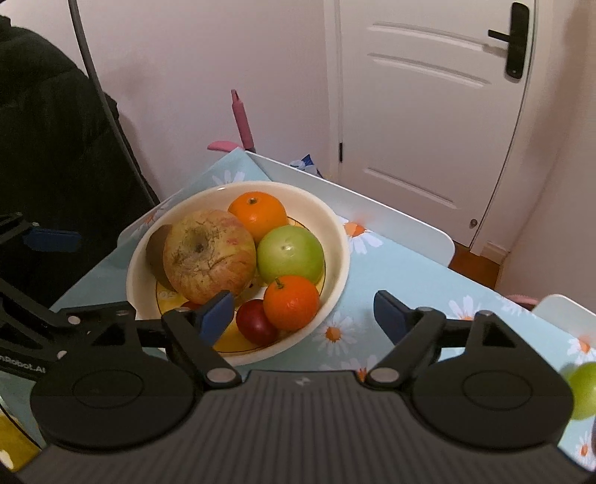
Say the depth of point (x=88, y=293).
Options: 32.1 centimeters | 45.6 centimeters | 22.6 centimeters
22.6 centimeters
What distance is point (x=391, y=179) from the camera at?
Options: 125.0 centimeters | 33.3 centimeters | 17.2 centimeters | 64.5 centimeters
125.0 centimeters
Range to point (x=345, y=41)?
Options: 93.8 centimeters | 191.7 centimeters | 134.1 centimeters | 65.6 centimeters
93.8 centimeters
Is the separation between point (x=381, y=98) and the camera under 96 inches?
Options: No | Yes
Yes
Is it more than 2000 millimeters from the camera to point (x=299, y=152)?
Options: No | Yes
No
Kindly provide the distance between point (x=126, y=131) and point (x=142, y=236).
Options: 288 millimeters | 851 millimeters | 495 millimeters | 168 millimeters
495 millimeters
